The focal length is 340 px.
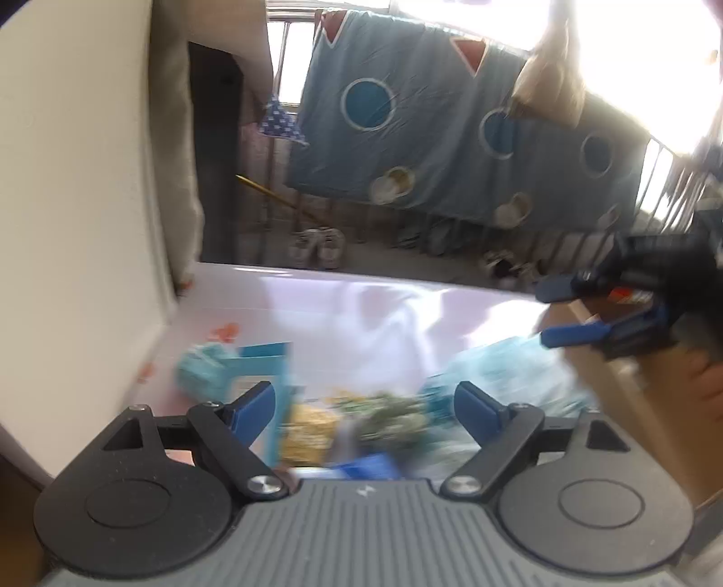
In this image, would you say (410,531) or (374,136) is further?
(374,136)

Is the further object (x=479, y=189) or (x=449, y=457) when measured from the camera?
(x=479, y=189)

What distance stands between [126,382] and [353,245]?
1.27 m

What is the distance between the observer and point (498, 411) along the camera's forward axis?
9.7cm

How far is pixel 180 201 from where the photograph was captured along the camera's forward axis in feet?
1.32

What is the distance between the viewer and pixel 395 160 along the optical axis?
1277mm

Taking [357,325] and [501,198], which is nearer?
[357,325]

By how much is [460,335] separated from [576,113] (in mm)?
928

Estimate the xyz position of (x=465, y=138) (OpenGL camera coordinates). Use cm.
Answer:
(41.3, 68.7, -120.4)

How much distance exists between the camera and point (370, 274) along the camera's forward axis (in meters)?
1.36

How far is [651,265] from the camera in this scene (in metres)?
0.15

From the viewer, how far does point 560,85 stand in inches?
26.58

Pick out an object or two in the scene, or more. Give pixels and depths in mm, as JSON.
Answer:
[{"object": "yellow packet", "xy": [312, 428], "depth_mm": 310}, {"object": "big pale-blue bag", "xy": [510, 370], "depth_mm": 319}, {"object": "green packet", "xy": [393, 415], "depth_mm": 316}, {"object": "pink table cloth", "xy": [361, 316], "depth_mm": 494}, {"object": "blue sheet", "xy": [452, 135], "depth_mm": 1200}, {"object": "white wall panel", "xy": [81, 225], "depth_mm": 219}]

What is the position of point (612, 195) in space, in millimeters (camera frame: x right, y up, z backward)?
(1227, 553, -1258)

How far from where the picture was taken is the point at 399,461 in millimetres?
299

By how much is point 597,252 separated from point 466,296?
4.815 ft

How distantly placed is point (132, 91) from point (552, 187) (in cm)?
154.9

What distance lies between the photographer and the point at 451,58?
3.306 feet
